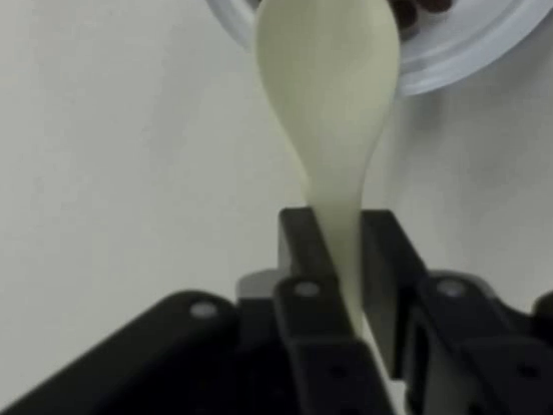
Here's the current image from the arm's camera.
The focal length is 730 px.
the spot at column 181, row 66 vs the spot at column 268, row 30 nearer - the spot at column 268, row 30
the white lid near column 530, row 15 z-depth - 199 millimetres
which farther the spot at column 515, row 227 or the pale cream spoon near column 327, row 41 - the spot at column 515, row 227
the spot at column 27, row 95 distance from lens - 210 millimetres
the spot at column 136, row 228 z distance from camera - 240 millimetres
